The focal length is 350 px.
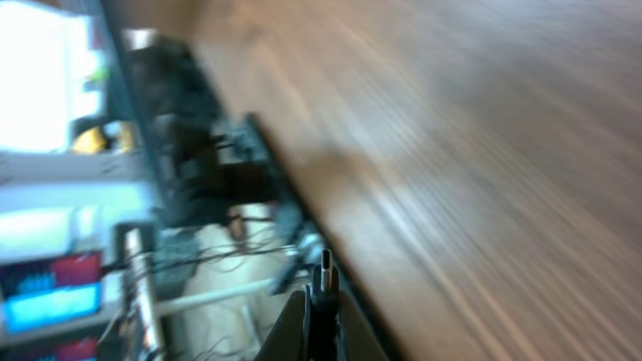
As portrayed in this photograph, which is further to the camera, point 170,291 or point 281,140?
point 170,291

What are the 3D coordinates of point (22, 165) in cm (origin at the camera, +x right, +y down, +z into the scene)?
(-28.7, -1.4, 33.2)

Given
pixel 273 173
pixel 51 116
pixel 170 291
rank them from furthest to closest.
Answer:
pixel 170 291 → pixel 51 116 → pixel 273 173

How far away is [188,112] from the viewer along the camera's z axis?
2.017 meters

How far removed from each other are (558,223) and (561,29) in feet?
0.434

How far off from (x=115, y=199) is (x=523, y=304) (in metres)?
0.411

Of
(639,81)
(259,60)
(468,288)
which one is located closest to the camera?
(639,81)

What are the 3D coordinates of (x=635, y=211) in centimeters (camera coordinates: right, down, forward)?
(18.8, 1.9, 20.4)

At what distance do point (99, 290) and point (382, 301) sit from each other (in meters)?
1.633

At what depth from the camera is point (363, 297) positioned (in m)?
0.400

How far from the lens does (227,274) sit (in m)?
2.290

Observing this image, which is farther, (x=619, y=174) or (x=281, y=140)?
(x=281, y=140)

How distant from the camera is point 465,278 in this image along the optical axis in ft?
0.966

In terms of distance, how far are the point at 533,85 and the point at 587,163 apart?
0.065m

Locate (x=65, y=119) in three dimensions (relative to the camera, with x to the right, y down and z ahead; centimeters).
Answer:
(-172.9, -41.2, 233.0)

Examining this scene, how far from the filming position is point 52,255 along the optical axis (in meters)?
1.329

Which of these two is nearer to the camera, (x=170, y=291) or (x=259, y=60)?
(x=259, y=60)

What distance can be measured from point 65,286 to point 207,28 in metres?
1.322

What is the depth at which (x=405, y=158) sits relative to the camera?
13.45 inches

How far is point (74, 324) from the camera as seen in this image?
1.721 m

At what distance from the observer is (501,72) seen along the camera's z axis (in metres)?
0.263

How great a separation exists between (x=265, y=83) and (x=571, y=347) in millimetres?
503

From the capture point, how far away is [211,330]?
2133 millimetres
